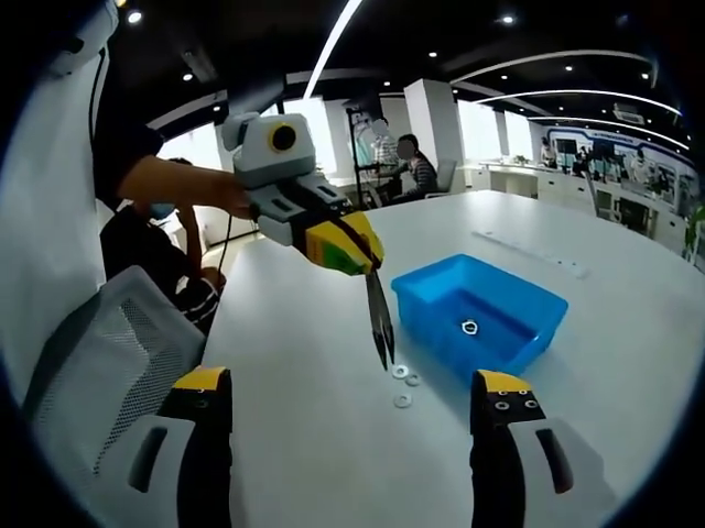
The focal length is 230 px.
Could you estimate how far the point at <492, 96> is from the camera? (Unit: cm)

360.2

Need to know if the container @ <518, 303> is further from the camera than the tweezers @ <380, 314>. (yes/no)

yes

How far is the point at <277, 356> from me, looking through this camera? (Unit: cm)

24.5

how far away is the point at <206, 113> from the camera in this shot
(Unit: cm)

293.0

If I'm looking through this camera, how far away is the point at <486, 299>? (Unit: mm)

261

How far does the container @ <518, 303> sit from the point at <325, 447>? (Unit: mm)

242

